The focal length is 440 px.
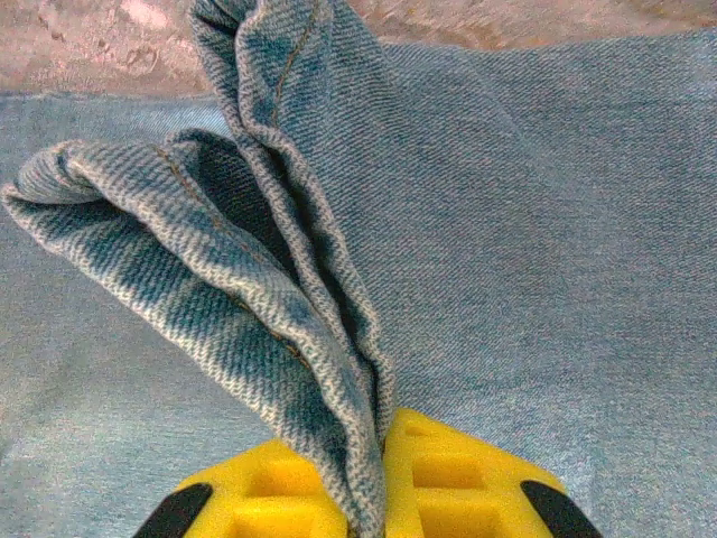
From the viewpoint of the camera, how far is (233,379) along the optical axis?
0.200ft

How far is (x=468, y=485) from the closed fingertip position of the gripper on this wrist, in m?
0.029

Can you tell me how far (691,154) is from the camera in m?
0.183

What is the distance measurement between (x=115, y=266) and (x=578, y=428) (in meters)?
0.194

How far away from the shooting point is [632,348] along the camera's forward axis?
0.610 ft

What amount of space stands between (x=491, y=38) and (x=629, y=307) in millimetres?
138

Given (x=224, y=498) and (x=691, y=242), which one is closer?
(x=224, y=498)

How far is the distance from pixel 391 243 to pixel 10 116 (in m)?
0.246

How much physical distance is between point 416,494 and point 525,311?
143 millimetres

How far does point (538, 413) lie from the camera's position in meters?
0.189

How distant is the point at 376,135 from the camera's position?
181mm

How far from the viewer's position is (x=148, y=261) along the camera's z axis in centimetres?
6.2

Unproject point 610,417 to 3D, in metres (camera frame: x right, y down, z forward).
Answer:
(0.108, 0.064, 0.187)

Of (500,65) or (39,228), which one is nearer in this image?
(39,228)

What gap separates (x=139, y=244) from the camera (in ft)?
0.207

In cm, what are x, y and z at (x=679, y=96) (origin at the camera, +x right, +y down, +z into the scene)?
(13.6, -7.4, 18.5)

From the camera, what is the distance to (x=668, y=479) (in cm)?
18.1

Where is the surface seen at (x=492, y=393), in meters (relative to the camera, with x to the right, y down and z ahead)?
(0.058, 0.054, 0.191)

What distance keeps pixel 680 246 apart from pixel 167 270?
204mm

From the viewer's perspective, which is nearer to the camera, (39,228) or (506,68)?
(39,228)

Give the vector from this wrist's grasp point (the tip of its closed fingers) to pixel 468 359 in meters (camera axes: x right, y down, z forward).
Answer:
(0.046, 0.004, 0.097)

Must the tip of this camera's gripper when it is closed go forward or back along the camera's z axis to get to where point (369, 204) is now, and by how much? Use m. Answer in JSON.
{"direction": "forward", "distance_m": 0.091}

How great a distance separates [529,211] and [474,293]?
4.3cm

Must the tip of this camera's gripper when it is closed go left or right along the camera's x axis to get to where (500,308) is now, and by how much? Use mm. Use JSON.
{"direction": "right", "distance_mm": 60}

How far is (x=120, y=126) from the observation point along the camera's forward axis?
242 millimetres
